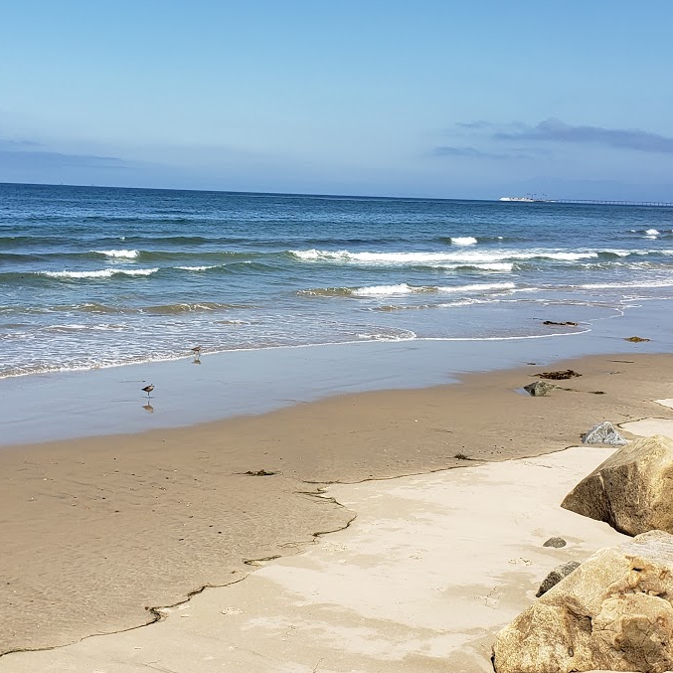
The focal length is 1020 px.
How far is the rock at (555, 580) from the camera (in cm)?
542.2
